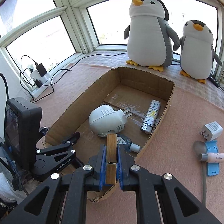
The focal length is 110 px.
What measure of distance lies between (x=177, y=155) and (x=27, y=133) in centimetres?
24.0

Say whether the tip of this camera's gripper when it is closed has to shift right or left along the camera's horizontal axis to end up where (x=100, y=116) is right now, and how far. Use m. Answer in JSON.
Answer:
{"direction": "left", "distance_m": 0.020}

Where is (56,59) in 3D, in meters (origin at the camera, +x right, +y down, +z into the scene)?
(-0.330, -0.321, 0.523)

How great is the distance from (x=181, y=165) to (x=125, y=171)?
0.153 meters

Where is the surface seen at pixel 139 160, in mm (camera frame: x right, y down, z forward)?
(51, 89, 179)

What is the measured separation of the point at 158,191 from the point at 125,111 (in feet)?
0.628

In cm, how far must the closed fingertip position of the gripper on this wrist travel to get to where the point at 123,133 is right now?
9.2

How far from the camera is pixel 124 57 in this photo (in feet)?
1.461

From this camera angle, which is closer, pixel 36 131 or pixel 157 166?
pixel 36 131

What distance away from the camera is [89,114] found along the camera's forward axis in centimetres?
26.4

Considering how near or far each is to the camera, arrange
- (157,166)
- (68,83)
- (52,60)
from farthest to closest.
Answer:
(52,60) → (68,83) → (157,166)

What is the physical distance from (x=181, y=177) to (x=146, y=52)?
0.365m

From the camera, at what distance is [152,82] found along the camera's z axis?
0.773 feet

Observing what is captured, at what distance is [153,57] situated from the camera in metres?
0.312

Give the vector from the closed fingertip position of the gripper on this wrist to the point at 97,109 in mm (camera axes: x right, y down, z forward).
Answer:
(-28, -51, 76)

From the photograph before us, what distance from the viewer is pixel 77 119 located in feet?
0.789

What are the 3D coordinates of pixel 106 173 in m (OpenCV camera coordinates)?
(-0.006, 0.068, 0.105)

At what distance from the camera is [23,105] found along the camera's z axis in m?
0.095

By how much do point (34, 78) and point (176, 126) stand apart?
0.589 m

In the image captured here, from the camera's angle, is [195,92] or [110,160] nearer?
[110,160]

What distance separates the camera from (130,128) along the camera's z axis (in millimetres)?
219

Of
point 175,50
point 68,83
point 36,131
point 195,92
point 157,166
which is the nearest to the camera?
point 36,131

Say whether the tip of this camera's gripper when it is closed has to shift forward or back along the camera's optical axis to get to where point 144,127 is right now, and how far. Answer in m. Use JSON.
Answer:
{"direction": "forward", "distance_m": 0.072}

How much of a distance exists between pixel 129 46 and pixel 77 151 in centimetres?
38.2

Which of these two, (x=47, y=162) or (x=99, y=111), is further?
(x=99, y=111)

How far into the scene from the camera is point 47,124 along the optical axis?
29.6cm

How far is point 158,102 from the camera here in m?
0.224
